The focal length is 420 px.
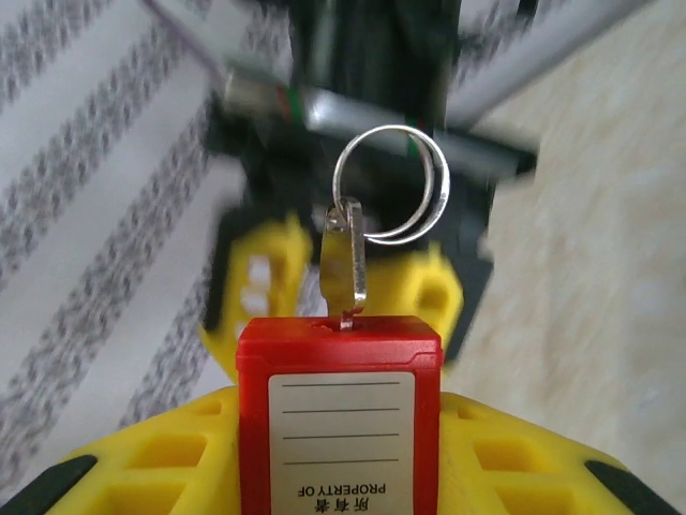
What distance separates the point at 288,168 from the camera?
0.117m

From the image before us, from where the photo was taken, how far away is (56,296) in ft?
1.797

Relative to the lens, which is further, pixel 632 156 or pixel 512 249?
pixel 512 249

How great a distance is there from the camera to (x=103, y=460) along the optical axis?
63mm

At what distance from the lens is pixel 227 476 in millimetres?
65

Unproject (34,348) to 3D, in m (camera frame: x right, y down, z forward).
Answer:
(-0.376, 0.109, 0.521)

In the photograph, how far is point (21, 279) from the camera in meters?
0.533

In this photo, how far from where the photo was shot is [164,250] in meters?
0.633

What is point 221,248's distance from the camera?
11.3 centimetres

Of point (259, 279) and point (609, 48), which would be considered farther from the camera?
point (609, 48)

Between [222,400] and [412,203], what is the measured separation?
8.1cm

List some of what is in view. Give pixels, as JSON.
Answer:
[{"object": "key ring", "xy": [392, 182]}]

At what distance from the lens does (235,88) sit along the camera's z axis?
0.363 feet

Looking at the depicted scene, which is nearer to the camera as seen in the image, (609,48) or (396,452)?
(396,452)

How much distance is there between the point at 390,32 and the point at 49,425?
592mm

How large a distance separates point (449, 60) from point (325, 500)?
0.127 meters

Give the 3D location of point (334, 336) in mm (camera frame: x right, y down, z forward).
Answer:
(0, 14, 79)

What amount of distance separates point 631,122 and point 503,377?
0.874ft
